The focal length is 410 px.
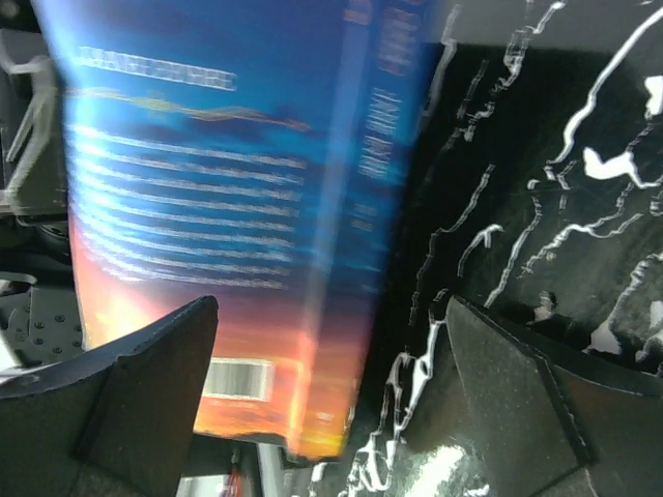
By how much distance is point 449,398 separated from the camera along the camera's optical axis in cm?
16.3

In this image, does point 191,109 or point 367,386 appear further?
point 367,386

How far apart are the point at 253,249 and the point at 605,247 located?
0.114m

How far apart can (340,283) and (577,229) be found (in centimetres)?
8.2

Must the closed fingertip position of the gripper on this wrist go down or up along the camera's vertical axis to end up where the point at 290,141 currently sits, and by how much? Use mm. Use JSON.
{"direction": "up", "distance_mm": 57}

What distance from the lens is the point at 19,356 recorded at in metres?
0.280

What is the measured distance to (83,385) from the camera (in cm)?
7.2

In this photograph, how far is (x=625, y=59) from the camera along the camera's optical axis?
0.381 feet

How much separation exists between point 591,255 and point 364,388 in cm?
14.5

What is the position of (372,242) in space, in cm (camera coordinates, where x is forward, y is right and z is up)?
(15.1, 1.4, 0.4)

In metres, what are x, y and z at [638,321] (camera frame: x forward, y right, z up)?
(0.103, 0.078, -0.018)

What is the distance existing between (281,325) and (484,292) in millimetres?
81

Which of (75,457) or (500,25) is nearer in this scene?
(75,457)

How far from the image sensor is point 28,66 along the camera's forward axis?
18.9 cm

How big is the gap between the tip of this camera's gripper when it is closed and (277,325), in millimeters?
29

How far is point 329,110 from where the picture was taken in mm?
130

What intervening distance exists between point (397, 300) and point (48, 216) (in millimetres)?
174

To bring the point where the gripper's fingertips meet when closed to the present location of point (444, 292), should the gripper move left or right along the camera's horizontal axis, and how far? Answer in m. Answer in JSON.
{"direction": "right", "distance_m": 0.049}

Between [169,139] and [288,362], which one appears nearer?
[169,139]

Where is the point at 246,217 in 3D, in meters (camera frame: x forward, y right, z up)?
(0.147, -0.032, 0.013)

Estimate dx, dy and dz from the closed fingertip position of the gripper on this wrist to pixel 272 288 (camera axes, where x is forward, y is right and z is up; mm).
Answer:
(10, -23, 6)

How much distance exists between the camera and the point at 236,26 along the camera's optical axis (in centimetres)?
11.9

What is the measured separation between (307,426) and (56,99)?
16.1 cm

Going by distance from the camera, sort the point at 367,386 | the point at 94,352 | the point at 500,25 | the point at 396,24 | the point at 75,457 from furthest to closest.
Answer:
the point at 367,386, the point at 500,25, the point at 396,24, the point at 94,352, the point at 75,457

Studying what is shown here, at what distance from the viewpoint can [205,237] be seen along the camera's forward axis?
0.491 feet

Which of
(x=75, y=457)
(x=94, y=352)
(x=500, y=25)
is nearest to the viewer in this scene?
(x=75, y=457)

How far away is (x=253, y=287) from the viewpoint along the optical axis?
158 mm
